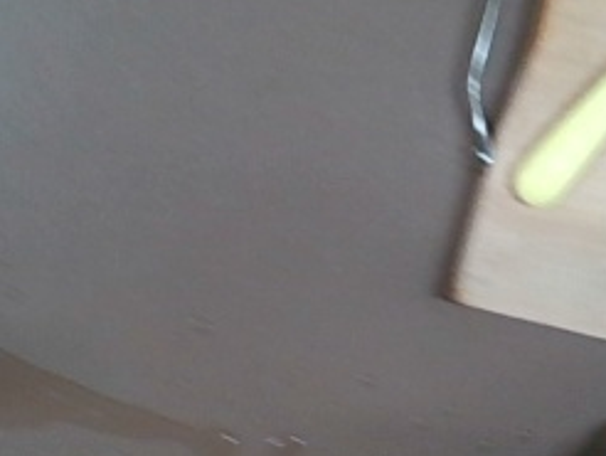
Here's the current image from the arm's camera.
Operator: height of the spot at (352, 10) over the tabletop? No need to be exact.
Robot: The spot at (352, 10) is 0 centimetres above the tabletop.
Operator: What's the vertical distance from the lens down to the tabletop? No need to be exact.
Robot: The camera is 43 centimetres above the tabletop.
